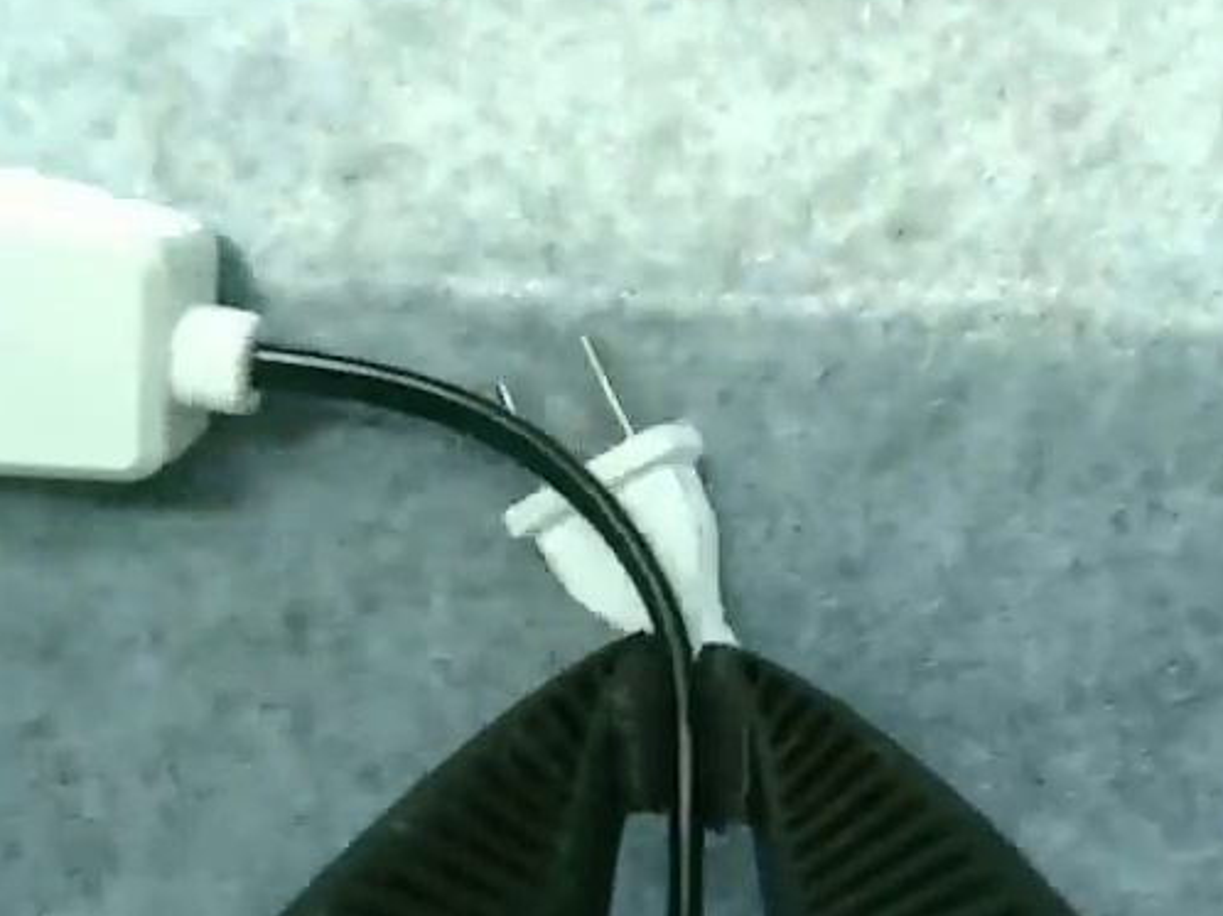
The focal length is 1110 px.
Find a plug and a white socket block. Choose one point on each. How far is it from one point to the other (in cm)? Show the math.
Plug: pixel (669, 512), depth ≈ 14.4 cm
White socket block: pixel (69, 332), depth ≈ 12.4 cm
Gap across the image ≈ 6.8 cm
Depth gap = 14.4 − 12.4 = 2.0 cm
Distance = √(gap across the image² + depth gap²) = √(6.8² + 2.0²) = 7.1 cm
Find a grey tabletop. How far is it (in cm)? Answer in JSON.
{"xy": [1133, 163], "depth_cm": 14.8}
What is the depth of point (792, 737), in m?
0.11
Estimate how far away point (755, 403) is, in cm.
14.9
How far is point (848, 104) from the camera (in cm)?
14.1
